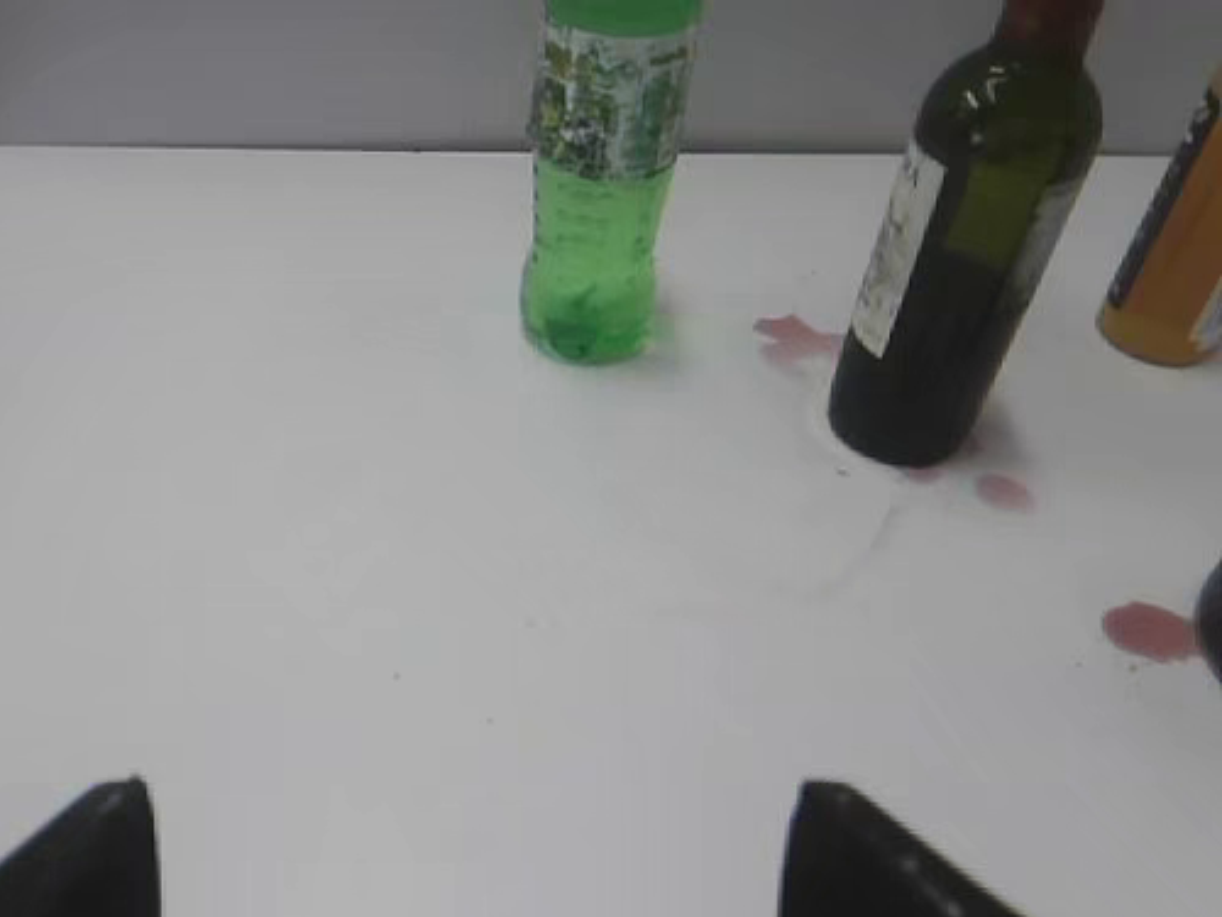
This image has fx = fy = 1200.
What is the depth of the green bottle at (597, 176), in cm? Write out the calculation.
Physical size ≈ 6.1 cm
Endpoints: (533, 167), (671, 187)
Size in the image = sqrt((671 - 533)^2 + (187 - 167)^2) = 139 px
Distance = focal length * physical size / size in the image = 1200 * 6.1 / 139 = 52.7 cm
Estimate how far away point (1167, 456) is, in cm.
54.4
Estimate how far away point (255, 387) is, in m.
0.572
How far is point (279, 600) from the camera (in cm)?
47.9
